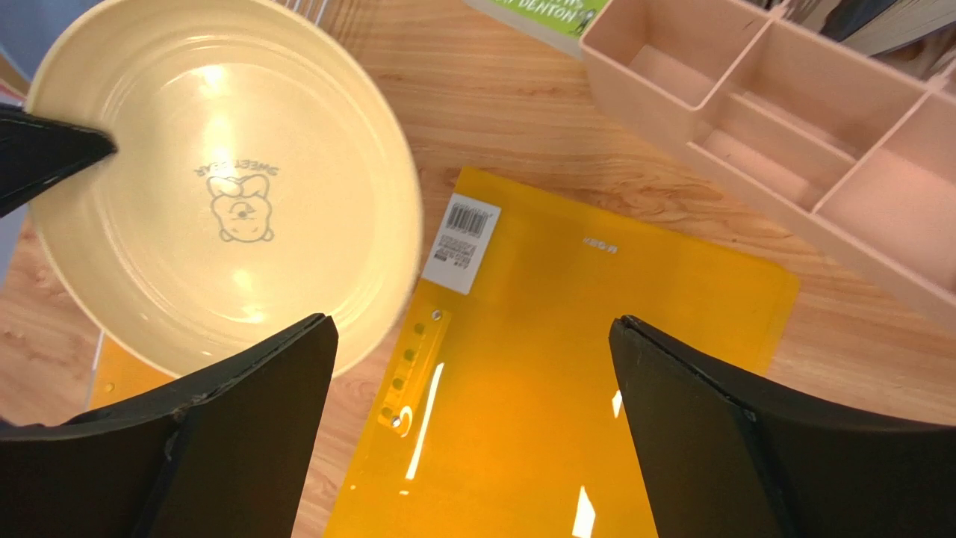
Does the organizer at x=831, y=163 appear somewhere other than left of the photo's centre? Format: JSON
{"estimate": "yes"}
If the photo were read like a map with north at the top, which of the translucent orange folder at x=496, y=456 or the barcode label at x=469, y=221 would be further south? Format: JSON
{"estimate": "the translucent orange folder"}
